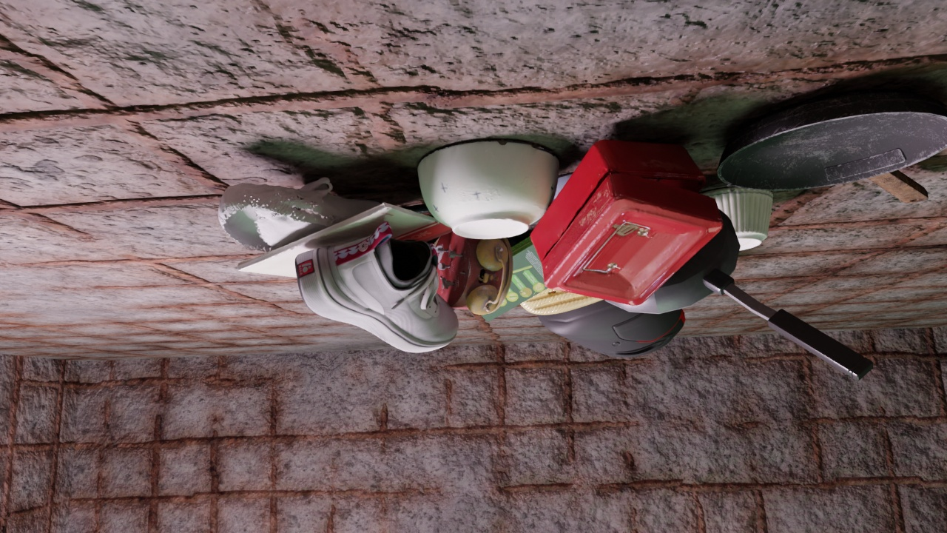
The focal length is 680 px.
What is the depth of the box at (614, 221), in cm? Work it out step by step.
Opposite edges: (533, 230), (721, 228)
Actual size across the view ≈ 19.3 cm
Apparent size = √((721 - 533)² + (230 - 228)²) = 188 px
Depth = focal length · actual size / apparent size = 680 · 19.3 / 188 = 69.8 cm
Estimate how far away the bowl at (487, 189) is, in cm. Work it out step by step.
Opposite edges: (418, 178), (558, 178)
Actual size across the view ≈ 15.0 cm
Apparent size = 558 - 418 = 140 px
Depth = focal length · actual size / apparent size = 680 · 15.0 / 140 = 72.9 cm
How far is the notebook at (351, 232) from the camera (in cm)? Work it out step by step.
Opposite edges: (237, 268), (429, 216)
Actual size across the view ≈ 22.9 cm
Apparent size = √((429 - 237)² + (268 - 216)²) = 199 px
Depth = focal length · actual size / apparent size = 680 · 22.9 / 199 = 78.3 cm
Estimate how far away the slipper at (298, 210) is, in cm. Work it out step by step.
Opposite edges: (218, 214), (378, 204)
Actual size across the view ≈ 18.1 cm
Apparent size = √((378 - 218)² + (214 - 204)²) = 160 px
Depth = focal length · actual size / apparent size = 680 · 18.1 / 160 = 76.9 cm
